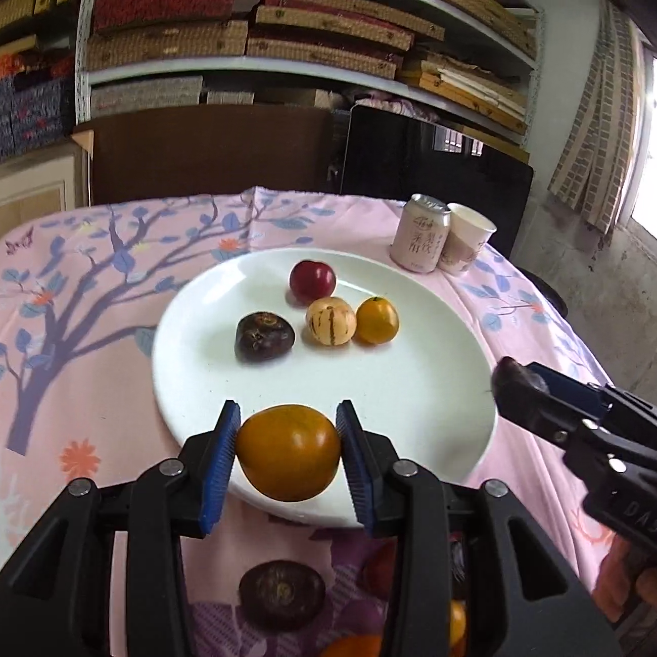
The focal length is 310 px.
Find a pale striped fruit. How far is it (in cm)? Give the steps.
Location: (331, 321)
Endpoints: (305, 321), (356, 321)
Apparent size = 356 - 305 = 51 px
Physical size ≈ 3.9 cm
Distance = focal length × physical size / apparent size = 310 × 3.9 / 51 = 23.7 cm
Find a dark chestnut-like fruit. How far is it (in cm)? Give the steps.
Location: (264, 335)
Endpoints: (235, 336), (294, 339)
Apparent size = √((294 - 235)² + (339 - 336)²) = 59 px
Physical size ≈ 4.3 cm
Distance = focal length × physical size / apparent size = 310 × 4.3 / 59 = 22.6 cm
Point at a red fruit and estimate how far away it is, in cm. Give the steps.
Location: (312, 281)
Endpoints: (289, 289), (333, 270)
Apparent size = √((333 - 289)² + (289 - 270)²) = 48 px
Physical size ≈ 4.2 cm
Distance = focal length × physical size / apparent size = 310 × 4.2 / 48 = 27.1 cm
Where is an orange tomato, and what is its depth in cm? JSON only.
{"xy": [289, 453], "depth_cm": 9.4}
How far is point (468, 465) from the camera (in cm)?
15.1
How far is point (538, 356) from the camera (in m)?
0.267
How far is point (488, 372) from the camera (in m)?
0.207
